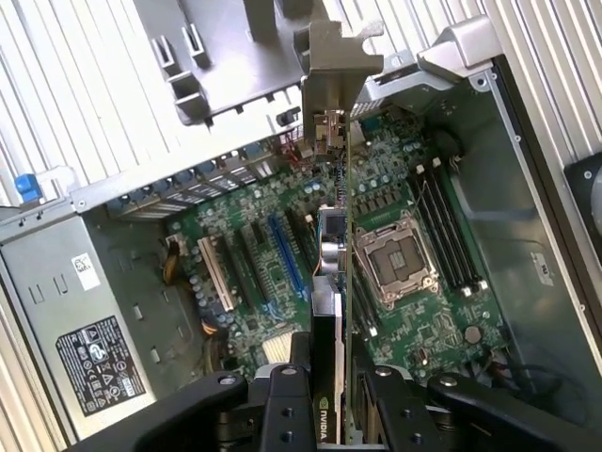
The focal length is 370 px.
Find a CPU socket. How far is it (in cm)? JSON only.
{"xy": [396, 261], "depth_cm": 42.4}
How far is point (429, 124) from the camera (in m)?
0.415
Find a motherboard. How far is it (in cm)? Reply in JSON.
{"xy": [427, 317], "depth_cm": 42.8}
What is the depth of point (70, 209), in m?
0.273
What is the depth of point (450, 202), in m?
0.424
